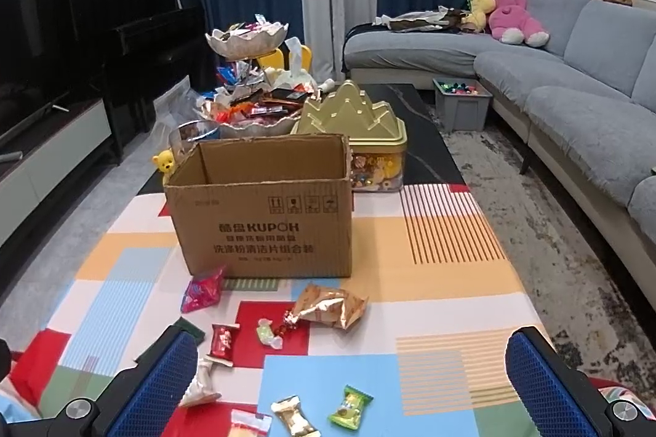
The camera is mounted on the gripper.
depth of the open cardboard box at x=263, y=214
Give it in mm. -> Roughly 447 mm
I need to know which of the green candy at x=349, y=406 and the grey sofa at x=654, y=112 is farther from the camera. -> The grey sofa
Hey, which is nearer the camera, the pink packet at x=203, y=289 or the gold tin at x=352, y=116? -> The pink packet
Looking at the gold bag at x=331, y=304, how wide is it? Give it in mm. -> Roughly 45 mm
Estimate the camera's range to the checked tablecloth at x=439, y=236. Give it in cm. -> Roughly 58 cm
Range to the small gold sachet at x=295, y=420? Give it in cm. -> Roughly 33 cm
